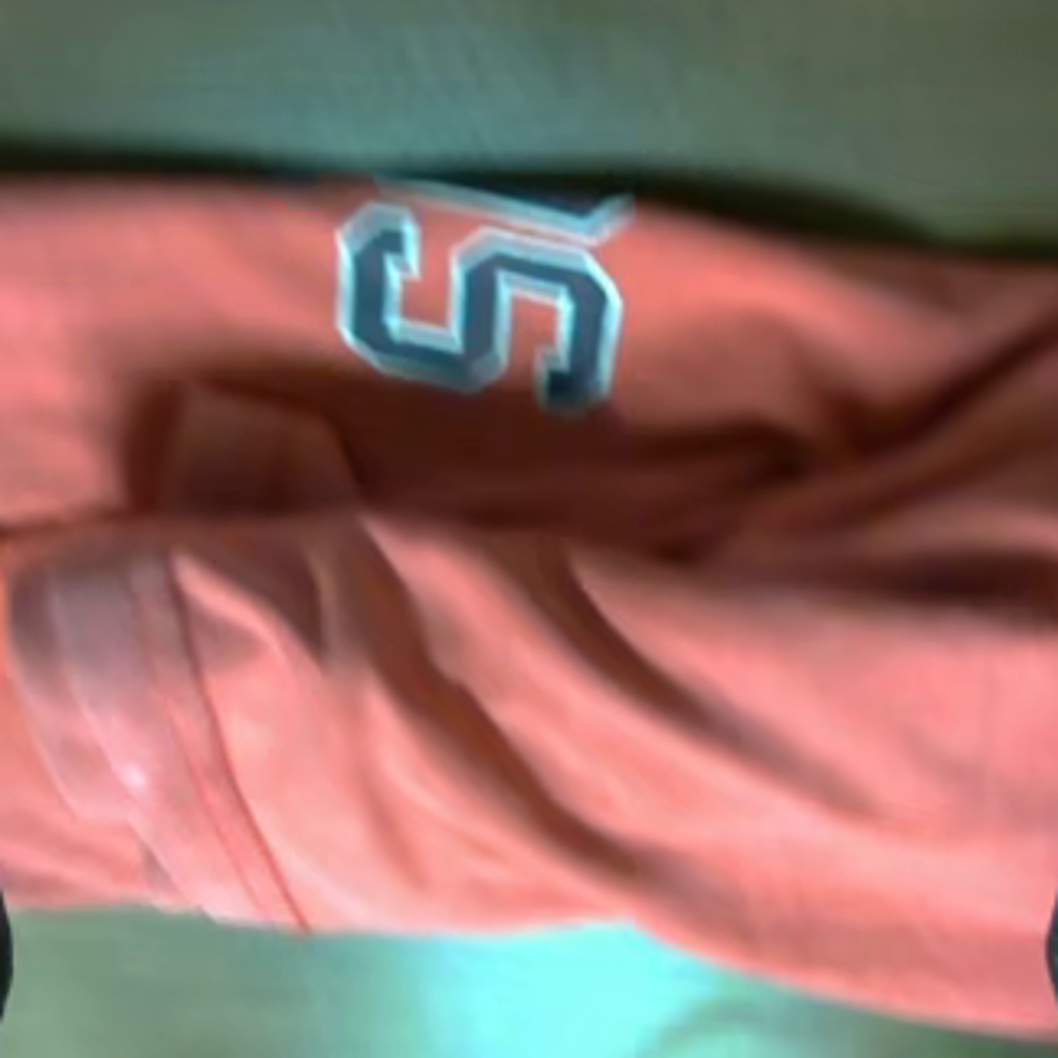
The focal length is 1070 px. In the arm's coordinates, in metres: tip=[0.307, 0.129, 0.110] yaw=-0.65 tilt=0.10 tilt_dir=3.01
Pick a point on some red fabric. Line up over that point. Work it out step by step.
Red fabric: pixel (375, 653)
Spot straight below the gripper: (582, 441)
Error right in the picture ≈ -0.033 m
Error up in the picture ≈ -0.025 m
Picture right, in the arm's axes = (cos(yaw), sin(yaw)) = (cos(-0.65), sin(-0.65)) = (0.796, -0.605)
Picture up, in the arm's axes = (-sin(yaw), cos(yaw)) = (0.605, 0.796)
Move = error right × picture right + error up × picture up = -0.033 × (0.796, -0.605) + (-0.025) × (0.605, 0.796) = (-0.041, 0.000) m
Goal = tip + move = (0.307, 0.129) + (-0.041, 0.000) = (0.266, 0.129) m
Length of the move = √((-0.041)² + 0.000²) = 0.041 m
Lined up before moving (within 0.02 m)? 0.041 ≥ 0.02, so no
